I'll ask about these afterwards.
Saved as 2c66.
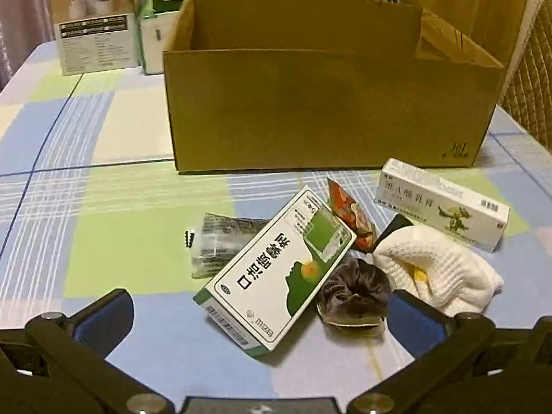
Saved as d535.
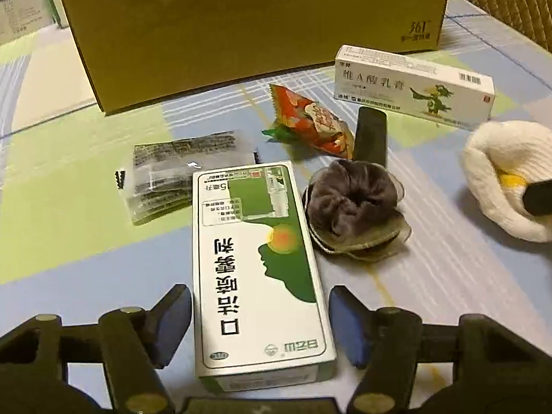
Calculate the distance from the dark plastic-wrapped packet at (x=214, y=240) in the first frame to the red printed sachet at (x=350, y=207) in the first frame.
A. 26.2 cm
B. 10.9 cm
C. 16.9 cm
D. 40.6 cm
B.
